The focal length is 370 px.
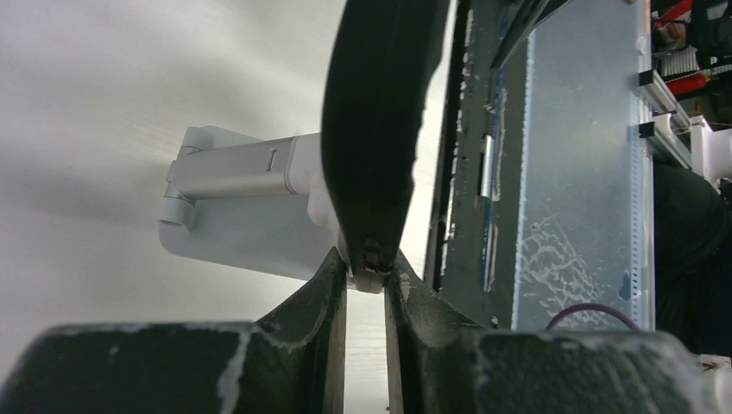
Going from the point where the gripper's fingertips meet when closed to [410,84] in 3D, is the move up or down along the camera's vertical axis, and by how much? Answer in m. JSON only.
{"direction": "up", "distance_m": 0.037}

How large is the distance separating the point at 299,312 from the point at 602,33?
77.1 cm

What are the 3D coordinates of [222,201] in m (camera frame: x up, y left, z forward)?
(0.003, 0.072, 0.179)

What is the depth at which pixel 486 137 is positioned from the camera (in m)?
0.404

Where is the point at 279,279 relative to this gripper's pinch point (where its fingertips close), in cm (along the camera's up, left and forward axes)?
(-2.9, 6.0, 9.9)

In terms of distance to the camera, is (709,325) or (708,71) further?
(708,71)

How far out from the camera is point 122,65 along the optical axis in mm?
205

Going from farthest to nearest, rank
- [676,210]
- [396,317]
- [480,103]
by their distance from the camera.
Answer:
[676,210], [480,103], [396,317]

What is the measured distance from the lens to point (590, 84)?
23.11 inches

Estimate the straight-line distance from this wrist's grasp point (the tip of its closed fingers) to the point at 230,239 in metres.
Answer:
0.073

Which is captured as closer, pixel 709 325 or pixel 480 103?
pixel 480 103

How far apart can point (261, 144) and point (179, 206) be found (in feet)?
0.199

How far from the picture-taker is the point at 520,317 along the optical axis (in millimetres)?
411

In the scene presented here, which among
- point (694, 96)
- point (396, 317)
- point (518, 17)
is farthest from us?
point (694, 96)

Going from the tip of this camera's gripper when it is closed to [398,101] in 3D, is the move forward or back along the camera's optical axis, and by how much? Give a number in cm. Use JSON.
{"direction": "back", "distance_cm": 9.4}

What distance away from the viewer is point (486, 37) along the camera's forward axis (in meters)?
0.421

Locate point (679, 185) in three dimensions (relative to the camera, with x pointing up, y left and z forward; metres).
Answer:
(0.046, -0.630, 0.757)

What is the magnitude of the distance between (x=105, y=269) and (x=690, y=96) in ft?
16.538

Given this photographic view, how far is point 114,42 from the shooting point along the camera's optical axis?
20.3 cm

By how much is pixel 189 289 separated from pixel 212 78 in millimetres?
130

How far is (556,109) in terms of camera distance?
507mm

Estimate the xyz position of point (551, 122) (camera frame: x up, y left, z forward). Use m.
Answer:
(0.114, -0.238, 0.494)

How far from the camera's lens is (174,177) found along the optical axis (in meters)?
0.165

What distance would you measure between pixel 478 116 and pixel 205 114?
27.8cm

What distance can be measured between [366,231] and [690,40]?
460.4cm

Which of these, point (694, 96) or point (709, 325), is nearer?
point (709, 325)

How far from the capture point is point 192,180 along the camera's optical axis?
0.156 meters
